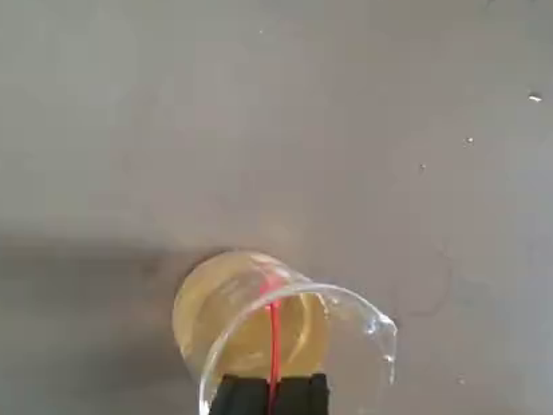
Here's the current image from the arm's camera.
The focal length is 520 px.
The camera sees the surface at (514, 32) at a depth of 31.3 cm.
The scene depth at the surface at (52, 118) is 24.0 cm.
The camera sees the surface at (492, 307) at a depth of 33.1 cm.
The depth of the surface at (58, 297) is 24.8 cm.
From the lens, the surface at (63, 280) is about 24.8 cm away.
From the lens, the surface at (251, 181) is about 27.1 cm away.
The surface at (67, 354) has a depth from the camera of 25.2 cm.
